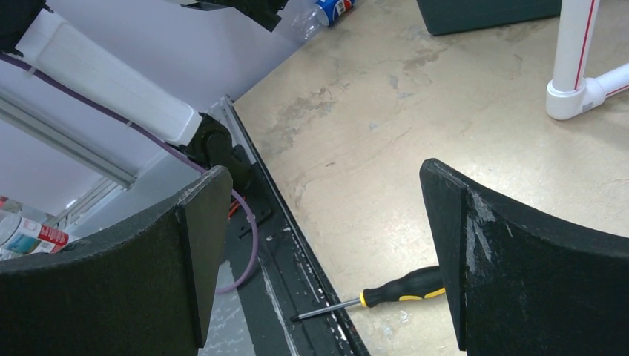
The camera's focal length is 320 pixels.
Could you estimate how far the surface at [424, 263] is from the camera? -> 379 mm
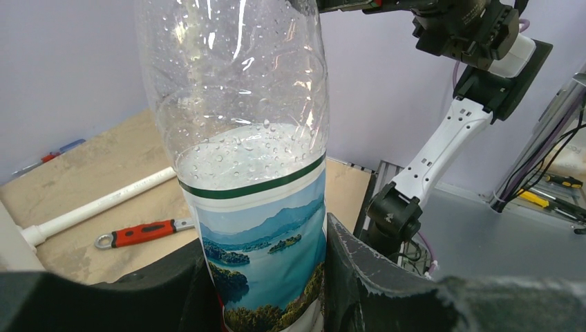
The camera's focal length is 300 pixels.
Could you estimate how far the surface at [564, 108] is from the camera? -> 576 mm
